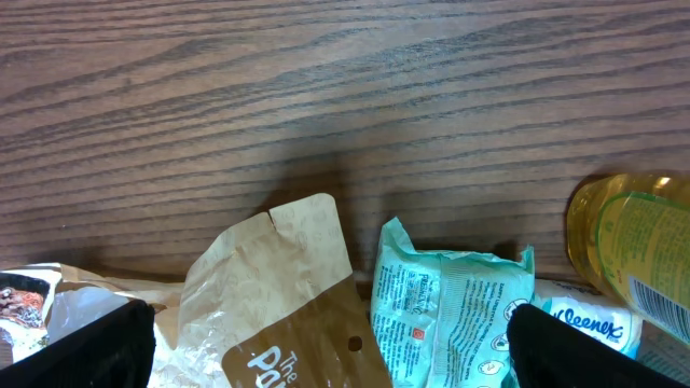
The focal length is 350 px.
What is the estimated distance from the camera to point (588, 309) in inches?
6.25

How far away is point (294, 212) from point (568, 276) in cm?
14.7

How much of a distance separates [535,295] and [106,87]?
9.44 inches

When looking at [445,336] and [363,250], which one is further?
[363,250]

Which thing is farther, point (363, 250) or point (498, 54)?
point (363, 250)

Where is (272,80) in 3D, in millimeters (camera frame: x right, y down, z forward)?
(-35, -56, 176)

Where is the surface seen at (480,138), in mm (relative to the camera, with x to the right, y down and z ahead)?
(68, -26, 172)

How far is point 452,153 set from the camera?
17.5cm

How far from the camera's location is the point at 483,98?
0.552 feet

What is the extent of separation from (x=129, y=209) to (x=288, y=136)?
0.10 metres

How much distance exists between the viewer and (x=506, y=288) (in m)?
0.15

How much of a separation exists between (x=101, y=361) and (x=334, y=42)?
15.3 cm

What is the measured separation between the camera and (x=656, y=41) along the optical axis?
0.16m

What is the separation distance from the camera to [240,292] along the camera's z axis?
5.47 inches

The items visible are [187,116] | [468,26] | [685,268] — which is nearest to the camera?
[685,268]

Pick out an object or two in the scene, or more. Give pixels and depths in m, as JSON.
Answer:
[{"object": "teal packet", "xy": [453, 307], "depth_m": 0.157}, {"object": "brown bag", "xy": [291, 302], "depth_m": 0.147}, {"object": "yellow bottle", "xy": [636, 243], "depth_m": 0.134}]

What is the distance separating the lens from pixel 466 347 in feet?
0.55

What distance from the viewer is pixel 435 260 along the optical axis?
15.5cm
